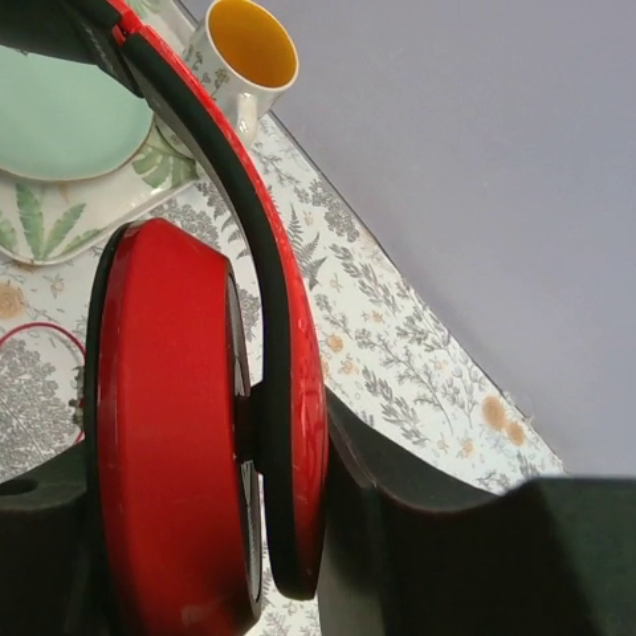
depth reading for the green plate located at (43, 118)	428 mm
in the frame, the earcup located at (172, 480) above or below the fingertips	below
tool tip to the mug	401 mm
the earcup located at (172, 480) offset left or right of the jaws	left 8 mm
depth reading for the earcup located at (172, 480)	71 mm
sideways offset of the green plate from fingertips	left 168 mm
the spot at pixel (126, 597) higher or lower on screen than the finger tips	lower
